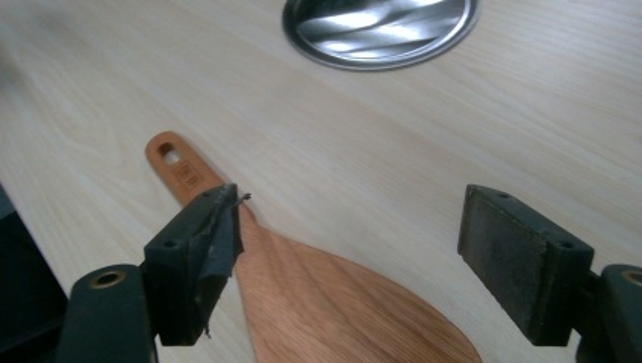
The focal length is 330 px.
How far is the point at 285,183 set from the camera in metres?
0.189

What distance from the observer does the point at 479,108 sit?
192 mm

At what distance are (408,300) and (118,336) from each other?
123mm

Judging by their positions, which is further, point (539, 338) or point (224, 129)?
point (224, 129)

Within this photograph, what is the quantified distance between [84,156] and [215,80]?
4.13 inches

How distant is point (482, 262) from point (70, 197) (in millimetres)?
239

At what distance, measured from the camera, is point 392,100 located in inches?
8.08

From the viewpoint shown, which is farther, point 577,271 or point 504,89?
point 504,89

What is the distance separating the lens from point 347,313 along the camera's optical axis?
148mm

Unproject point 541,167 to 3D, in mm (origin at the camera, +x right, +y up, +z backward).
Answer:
(114, 7, -169)

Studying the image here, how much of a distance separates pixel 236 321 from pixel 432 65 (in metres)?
0.190

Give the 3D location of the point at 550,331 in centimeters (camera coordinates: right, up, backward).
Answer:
(4.7, -3.1, -6.7)

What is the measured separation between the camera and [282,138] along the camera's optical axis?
0.673 ft

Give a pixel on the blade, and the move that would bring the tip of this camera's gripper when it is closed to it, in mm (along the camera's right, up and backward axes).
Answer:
(326, 303), offset (-6, -50, -39)

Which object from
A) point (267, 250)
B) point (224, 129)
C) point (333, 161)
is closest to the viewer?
point (267, 250)

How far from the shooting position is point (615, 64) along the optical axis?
19.2 cm

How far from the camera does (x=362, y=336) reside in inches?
5.62

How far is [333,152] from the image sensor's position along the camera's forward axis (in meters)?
0.194
